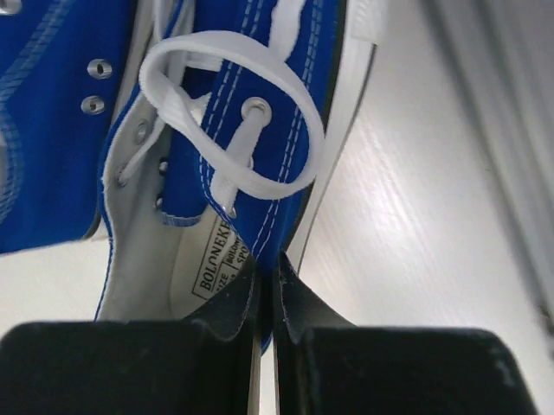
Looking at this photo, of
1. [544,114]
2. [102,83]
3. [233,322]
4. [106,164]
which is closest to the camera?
[233,322]

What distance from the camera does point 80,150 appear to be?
0.557ft

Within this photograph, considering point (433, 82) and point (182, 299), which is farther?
point (433, 82)

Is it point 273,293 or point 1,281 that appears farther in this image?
point 1,281

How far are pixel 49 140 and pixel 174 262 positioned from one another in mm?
83

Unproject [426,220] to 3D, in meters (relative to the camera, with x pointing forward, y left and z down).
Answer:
(0.219, -0.097, 0.006)

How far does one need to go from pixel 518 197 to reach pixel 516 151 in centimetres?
2.9

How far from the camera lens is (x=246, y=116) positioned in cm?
12.4

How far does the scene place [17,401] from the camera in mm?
29

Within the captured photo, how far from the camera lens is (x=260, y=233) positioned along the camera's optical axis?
0.127 meters

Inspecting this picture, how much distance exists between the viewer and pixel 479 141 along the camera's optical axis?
0.205 metres

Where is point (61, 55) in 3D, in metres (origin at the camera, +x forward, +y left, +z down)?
(0.148, 0.096, -0.069)

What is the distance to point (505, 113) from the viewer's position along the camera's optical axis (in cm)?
19.9

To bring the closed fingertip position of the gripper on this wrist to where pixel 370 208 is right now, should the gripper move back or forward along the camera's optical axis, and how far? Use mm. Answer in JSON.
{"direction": "forward", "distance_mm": 72}

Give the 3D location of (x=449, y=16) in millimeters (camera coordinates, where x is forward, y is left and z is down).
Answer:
(191, -99, -111)

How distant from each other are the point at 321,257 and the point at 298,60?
136mm

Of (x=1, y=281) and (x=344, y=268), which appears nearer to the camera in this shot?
(x=344, y=268)

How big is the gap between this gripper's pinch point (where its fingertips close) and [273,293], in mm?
57

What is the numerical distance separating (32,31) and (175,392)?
0.173 m

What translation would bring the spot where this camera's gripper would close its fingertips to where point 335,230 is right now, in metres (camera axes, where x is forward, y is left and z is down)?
(0.078, -0.043, -0.007)

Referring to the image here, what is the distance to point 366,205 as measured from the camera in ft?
0.724

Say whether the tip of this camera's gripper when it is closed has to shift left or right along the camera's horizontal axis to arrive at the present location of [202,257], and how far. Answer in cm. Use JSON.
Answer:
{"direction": "left", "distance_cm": 3.3}

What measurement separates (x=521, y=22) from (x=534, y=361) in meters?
0.220

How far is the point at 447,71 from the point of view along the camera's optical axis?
198 mm

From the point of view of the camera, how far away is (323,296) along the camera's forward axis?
238mm

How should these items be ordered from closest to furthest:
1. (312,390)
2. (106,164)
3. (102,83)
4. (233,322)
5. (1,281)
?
1. (312,390)
2. (233,322)
3. (106,164)
4. (102,83)
5. (1,281)

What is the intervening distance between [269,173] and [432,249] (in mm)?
148
